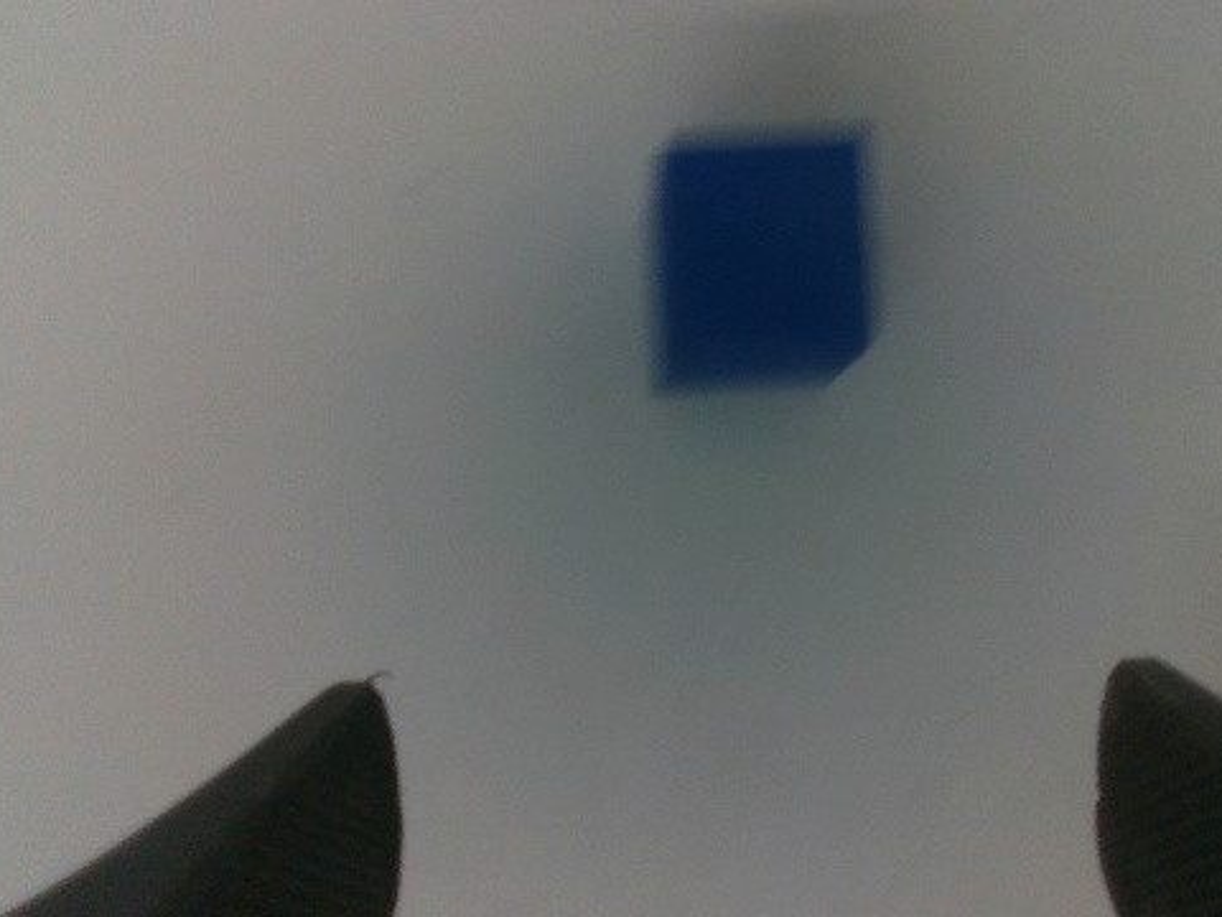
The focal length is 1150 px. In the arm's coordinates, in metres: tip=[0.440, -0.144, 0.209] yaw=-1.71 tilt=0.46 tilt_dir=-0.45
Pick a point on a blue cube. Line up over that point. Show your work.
Blue cube: at (765, 250)
Going straight down, the gripper lands at: (626, 627)
Offset right in the image ≈ 0.031 m
Offset up in the image ≈ 0.089 m
Image right, in the arm's axes = (cos(yaw), sin(yaw)) = (cos(-1.71), sin(-1.71)) = (-0.139, -0.990)
Image up, in the arm's axes = (-sin(yaw), cos(yaw)) = (0.990, -0.139)
Move = offset right · image right + offset up · image up = 0.031 · (-0.139, -0.990) + 0.089 · (0.990, -0.139) = (0.084, -0.043) m
New position = tip + move = (0.440, -0.144) + (0.084, -0.043) = (0.524, -0.187) m
Length of the move = √(0.084² + (-0.043)²) = 0.094 m
Already lined up (within 0.02 m)? 0.094 ≥ 0.02, so no
